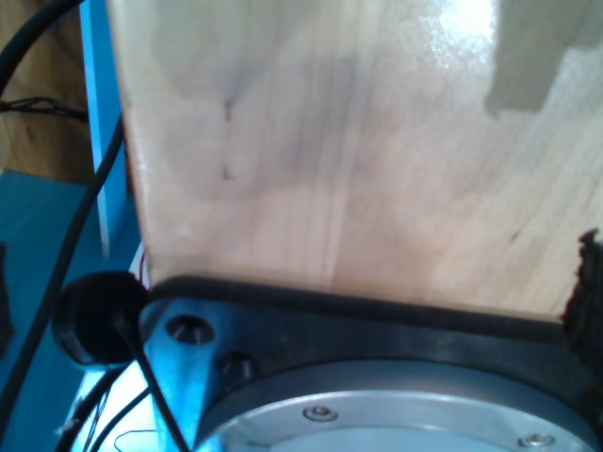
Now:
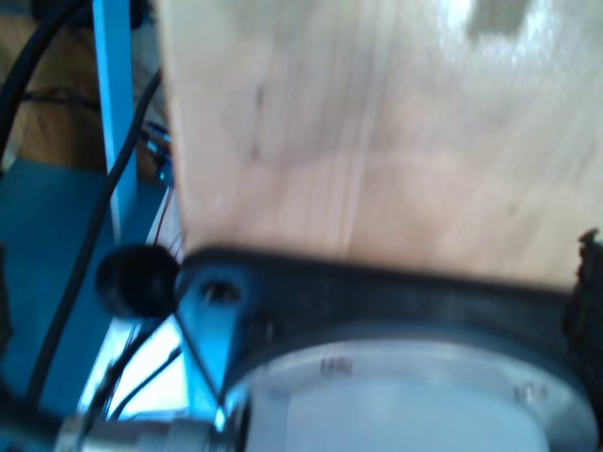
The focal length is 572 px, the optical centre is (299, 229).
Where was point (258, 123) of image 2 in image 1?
[228, 141]
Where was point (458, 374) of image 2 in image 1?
[456, 419]
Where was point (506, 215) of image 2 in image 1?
[507, 242]
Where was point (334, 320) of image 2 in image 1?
[317, 359]
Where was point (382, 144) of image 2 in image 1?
[368, 164]
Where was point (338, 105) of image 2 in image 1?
[318, 120]
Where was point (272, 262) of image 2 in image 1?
[248, 294]
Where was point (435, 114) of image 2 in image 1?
[427, 130]
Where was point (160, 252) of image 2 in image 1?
[128, 282]
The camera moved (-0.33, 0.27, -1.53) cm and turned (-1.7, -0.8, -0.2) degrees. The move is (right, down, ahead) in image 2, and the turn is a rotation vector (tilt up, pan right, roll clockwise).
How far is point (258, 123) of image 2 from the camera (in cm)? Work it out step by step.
In image 1: (228, 141)
Lens distortion: small
Without the rotation = (228, 141) rotated by (1.7, 0.8, 0.2) degrees = (236, 123)
Shift in x = 236 - 258 = -22 px
Pixels from centre = 236 - 299 = -63 px
Depth = (focal length * move right - pixels from centre * move ahead) / shift = (572 * (-0.33) - (-63) * (-1.53)) / (-22) = (-188.76 - 96.39) / (-22) = -285.15 / (-22) = 13.0 cm
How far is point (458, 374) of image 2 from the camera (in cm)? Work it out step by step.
In image 1: (456, 419)
Lens distortion: small
Without the rotation = (456, 419) rotated by (1.7, 0.8, 0.2) degrees = (462, 402)
Shift in y = 402 - 374 = 28 px
Pixels from centre = 402 - 229 = 173 px
Depth = (focal length * move down - pixels from centre * move ahead) / shift = (572 * 0.27 - 173 * (-1.53)) / 28 = (154.44 - (-264.69)) / 28 = 419.13 / 28 = 15.0 cm
